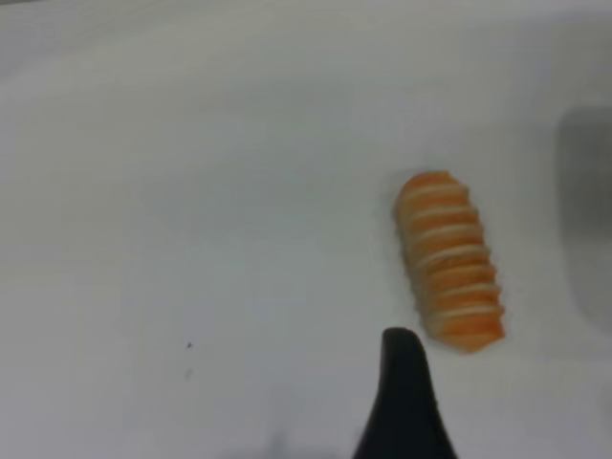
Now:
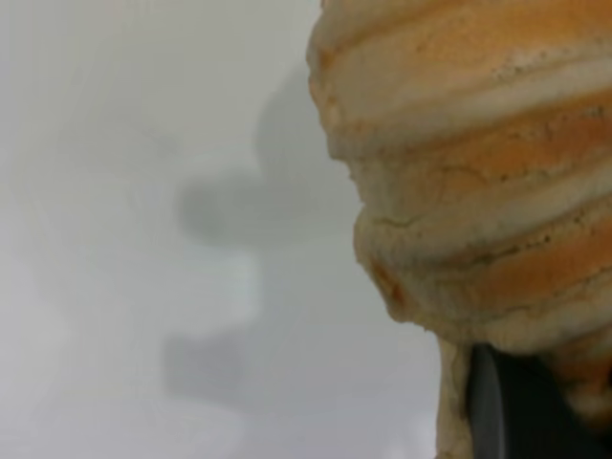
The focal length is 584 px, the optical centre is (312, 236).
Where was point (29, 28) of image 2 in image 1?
[274, 114]
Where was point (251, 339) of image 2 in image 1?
[359, 270]
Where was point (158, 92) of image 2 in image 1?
[329, 147]
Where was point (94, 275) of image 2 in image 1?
[284, 227]
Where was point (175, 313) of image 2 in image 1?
[322, 251]
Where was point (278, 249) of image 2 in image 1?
[379, 226]
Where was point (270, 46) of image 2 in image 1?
[385, 133]
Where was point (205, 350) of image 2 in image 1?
[335, 272]
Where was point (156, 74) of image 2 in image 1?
[329, 139]
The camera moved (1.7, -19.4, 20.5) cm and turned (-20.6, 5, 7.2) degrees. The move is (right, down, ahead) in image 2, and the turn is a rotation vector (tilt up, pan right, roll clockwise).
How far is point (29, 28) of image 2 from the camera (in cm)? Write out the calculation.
In image 1: (274, 114)
Lens distortion: small
With the camera's turn undone = (274, 114) rotated by (20.6, -5, -7.2) degrees = (179, -126)
Parallax in y = -126 − 28 = -154 px
Pixels from centre = -126 − 236 = -362 px
Depth = (focal length × move down − pixels from centre × move ahead) / parallax = (584 × (-19.4) − (-362) × 20.5) / (-154) = (-11329.6 − (-7421)) / (-154) = -3908.6 / (-154) = 25.4 cm
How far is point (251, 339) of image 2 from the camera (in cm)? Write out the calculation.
In image 1: (359, 270)
Lens distortion: small
With the camera's turn undone = (359, 270) rotated by (20.6, -5, -7.2) degrees = (299, 52)
Parallax in y = 52 − 339 = -287 px
Pixels from centre = 52 − 236 = -184 px
Depth = (focal length × move down − pixels from centre × move ahead) / parallax = (584 × (-19.4) − (-184) × 20.5) / (-287) = (-11329.6 − (-3772)) / (-287) = -7557.6 / (-287) = 26.3 cm
